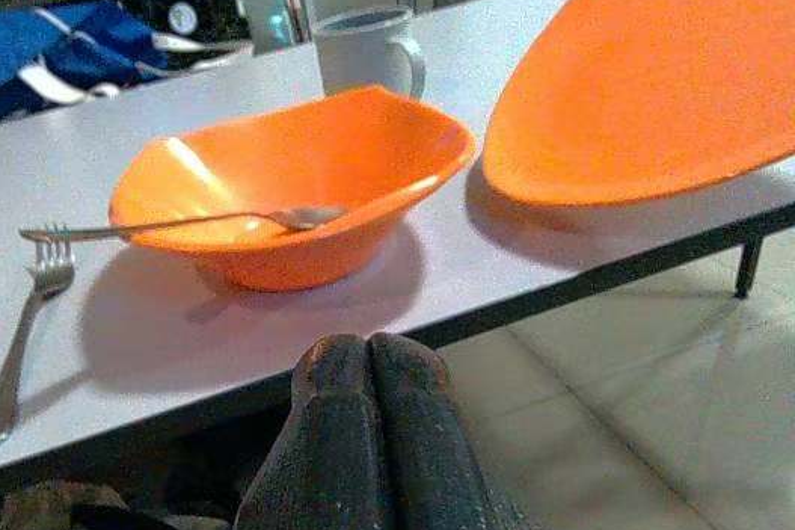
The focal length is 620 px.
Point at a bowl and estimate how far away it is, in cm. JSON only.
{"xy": [296, 184], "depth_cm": 37.2}
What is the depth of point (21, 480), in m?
0.245
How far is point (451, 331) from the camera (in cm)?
27.3
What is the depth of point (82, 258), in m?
0.384
